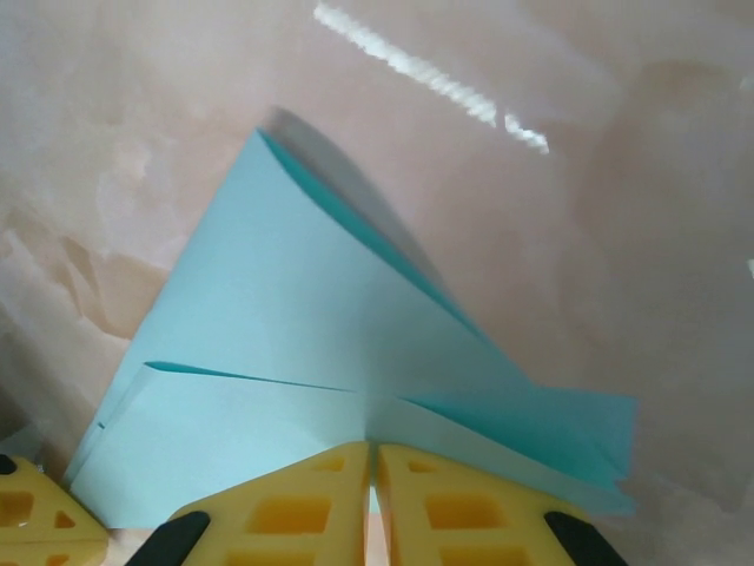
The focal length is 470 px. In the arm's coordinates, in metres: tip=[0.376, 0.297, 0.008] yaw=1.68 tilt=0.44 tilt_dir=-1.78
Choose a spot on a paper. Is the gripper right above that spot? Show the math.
Paper: at (286, 291)
Where the gripper would land: (380, 463)
Offset right in the image: about -0.016 m
Offset up in the image: about 0.035 m
Image right, in the arm's axes = (cos(yaw), sin(yaw)) = (cos(1.68), sin(1.68)) = (-0.109, 0.994)
Image up, in the arm's axes = (-sin(yaw), cos(yaw)) = (-0.994, -0.109)
Move = offset right * image right + offset up * image up = -0.016 * (-0.109, 0.994) + 0.035 * (-0.994, -0.109) = (-0.033, -0.020) m
New position = tip + move = (0.376, 0.297) + (-0.033, -0.020) = (0.343, 0.277) m
Distance to move = sqrt((-0.033)^2 + (-0.020)^2) = 0.039 m
Lined up (within 0.02 m)? 0.039 >= 0.02, so no
